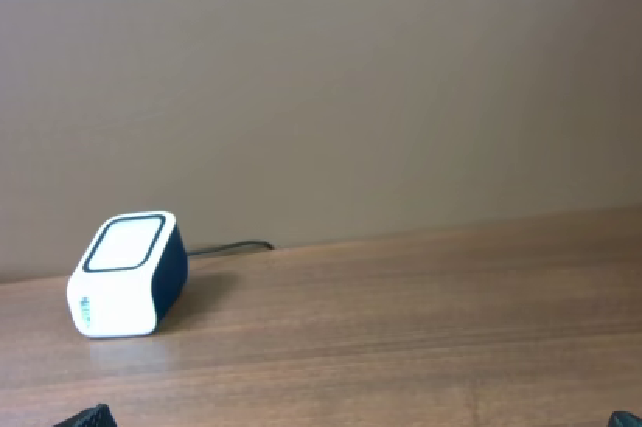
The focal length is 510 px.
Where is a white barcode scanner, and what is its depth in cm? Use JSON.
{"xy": [131, 274], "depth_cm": 48.2}
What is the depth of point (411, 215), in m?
0.630
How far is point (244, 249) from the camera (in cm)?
65.0
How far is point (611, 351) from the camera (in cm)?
38.5
